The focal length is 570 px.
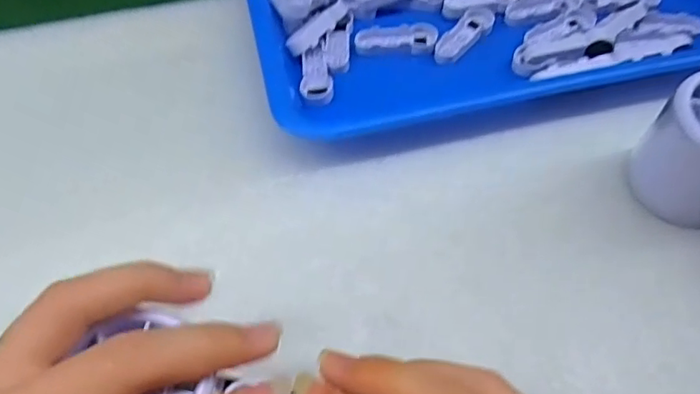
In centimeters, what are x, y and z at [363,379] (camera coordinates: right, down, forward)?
(0.5, 6.4, 20.1)

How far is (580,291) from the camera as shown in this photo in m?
0.271

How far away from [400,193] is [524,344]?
0.100 metres

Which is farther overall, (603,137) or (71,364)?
(603,137)

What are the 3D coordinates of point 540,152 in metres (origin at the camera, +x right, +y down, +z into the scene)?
(0.107, -0.025, 0.318)

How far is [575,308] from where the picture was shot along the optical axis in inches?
10.48

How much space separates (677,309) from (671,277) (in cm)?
1.6

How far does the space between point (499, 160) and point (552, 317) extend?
0.094m

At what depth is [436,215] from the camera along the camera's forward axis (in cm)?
29.8

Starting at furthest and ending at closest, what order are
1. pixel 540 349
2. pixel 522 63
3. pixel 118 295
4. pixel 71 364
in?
pixel 522 63
pixel 540 349
pixel 118 295
pixel 71 364

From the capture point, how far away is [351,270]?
11.14 inches

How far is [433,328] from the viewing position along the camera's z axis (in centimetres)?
26.2

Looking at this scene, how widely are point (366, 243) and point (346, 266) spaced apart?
0.055 feet

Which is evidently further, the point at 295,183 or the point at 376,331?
the point at 295,183

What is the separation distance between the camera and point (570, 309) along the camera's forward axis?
26.6 centimetres

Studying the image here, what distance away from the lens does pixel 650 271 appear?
0.899 ft

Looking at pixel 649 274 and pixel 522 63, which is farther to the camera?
pixel 522 63

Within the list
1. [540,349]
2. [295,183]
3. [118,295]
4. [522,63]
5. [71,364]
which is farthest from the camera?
[522,63]

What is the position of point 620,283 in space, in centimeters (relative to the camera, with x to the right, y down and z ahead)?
(12.9, 4.1, 27.2)

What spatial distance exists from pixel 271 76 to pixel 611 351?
226 millimetres

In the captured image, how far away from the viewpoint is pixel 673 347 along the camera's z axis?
25.4 centimetres

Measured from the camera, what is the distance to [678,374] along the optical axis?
0.814 ft
